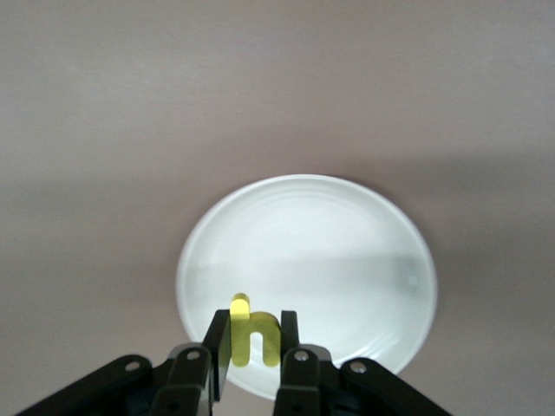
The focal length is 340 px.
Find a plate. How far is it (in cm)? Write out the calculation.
Position in the image: (316, 246)
Edge pixels: (184, 245), (435, 288)
Apparent span = √((435 − 184)² + (288 − 245)²) = 255 px
Real span ≈ 19.4 cm
Distance = focal length × real span / apparent span = 340 × 19.4 / 255 = 25.9 cm
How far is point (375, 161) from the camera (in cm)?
25.6
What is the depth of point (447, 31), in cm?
23.0
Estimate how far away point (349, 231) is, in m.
0.265
